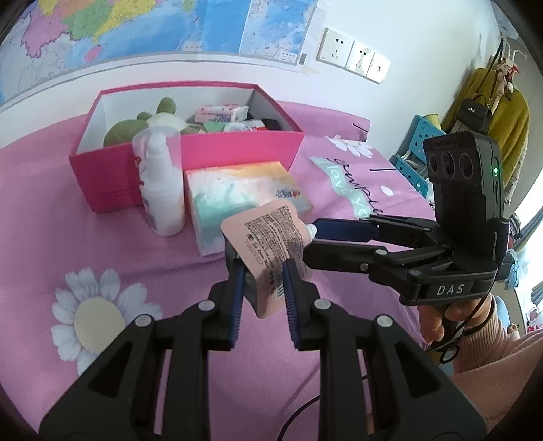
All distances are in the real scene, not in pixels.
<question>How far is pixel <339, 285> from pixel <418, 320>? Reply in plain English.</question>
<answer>Taking depth into account, pixel <339, 285> and pixel <418, 320> are 14.6 cm apart.</answer>
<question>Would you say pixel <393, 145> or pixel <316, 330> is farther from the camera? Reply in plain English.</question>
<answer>From the camera's viewpoint, the farther of pixel <393, 145> and pixel <316, 330> is pixel <393, 145>.</answer>
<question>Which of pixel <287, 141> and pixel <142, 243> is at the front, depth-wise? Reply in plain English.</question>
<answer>The nearer to the camera, of pixel <287, 141> and pixel <142, 243>, is pixel <142, 243>.</answer>
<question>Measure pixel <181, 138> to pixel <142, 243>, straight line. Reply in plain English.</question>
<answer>A straight line from pixel <181, 138> to pixel <142, 243> would be 12.1 cm long.</answer>
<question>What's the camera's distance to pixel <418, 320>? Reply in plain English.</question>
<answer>The camera is separated from pixel <418, 320> by 20.7 cm.</answer>
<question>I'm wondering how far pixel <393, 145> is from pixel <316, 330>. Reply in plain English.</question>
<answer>distance from pixel <316, 330> to pixel <393, 145> is roughly 90.5 cm</answer>
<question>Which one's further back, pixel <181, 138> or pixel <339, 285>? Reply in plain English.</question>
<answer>Between pixel <181, 138> and pixel <339, 285>, the one lying at greater depth is pixel <339, 285>.</answer>
